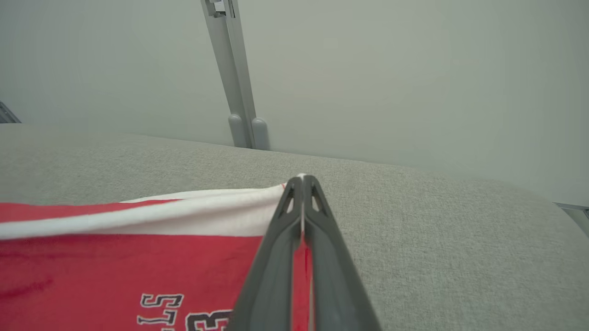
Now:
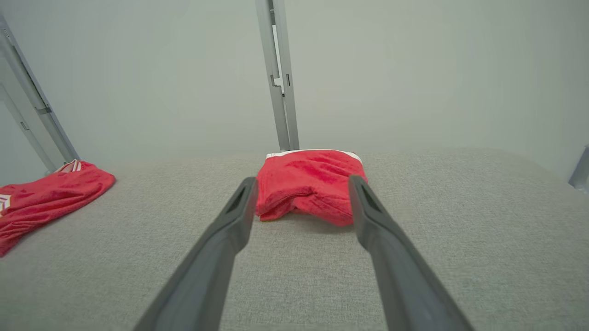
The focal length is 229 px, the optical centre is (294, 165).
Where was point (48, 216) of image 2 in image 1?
out of view
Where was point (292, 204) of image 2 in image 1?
out of view
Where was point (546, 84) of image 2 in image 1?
out of view
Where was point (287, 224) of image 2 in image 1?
out of view
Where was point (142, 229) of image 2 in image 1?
out of view
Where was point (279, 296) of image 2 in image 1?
out of view
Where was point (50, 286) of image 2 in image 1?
out of view
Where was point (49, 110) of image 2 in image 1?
out of view
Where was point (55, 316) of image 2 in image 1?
out of view
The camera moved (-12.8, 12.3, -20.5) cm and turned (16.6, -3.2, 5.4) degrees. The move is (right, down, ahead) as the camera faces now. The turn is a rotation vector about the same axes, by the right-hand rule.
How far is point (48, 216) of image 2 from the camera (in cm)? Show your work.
In image 1: out of view, so can't triangulate
Depth ≈ 35.4 cm
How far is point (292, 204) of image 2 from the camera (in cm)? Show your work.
In image 1: out of view, so can't triangulate
Depth ≈ 27.2 cm
